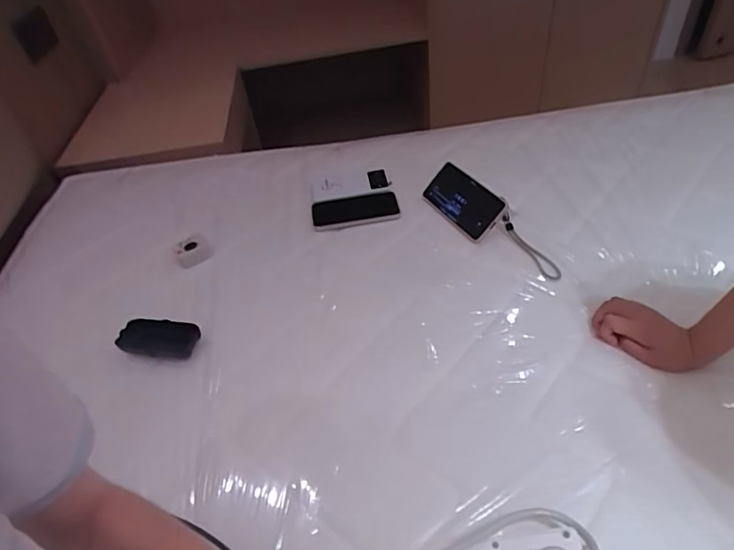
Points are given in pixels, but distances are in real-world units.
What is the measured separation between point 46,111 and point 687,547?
1559 millimetres

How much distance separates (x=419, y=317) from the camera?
2.252 feet

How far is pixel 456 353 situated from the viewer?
2.085 ft

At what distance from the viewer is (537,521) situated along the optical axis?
454 mm

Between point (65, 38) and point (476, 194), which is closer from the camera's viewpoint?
point (476, 194)

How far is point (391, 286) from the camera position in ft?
2.448

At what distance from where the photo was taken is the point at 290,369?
2.071 ft

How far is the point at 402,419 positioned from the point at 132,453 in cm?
31.9

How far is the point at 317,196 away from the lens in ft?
3.125

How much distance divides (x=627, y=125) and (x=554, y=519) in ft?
2.802

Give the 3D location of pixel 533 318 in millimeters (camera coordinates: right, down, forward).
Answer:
(230, 61, 667)

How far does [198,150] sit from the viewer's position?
1290mm

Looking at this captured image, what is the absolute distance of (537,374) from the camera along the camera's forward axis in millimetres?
594

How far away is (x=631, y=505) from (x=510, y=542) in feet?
0.445

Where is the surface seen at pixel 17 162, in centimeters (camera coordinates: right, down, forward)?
(-78.8, -25.4, 108.2)

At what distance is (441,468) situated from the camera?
1.736 ft

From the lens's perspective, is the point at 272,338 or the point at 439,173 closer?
the point at 272,338

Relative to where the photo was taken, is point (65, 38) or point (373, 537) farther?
point (65, 38)

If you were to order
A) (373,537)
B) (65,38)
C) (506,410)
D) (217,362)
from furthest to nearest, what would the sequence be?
(65,38)
(217,362)
(506,410)
(373,537)

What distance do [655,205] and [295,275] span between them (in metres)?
0.607

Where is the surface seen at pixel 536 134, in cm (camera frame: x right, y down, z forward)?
(37.2, -30.9, 105.7)

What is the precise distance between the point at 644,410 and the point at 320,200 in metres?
0.647

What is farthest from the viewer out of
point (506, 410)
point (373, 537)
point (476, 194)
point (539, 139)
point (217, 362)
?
point (539, 139)
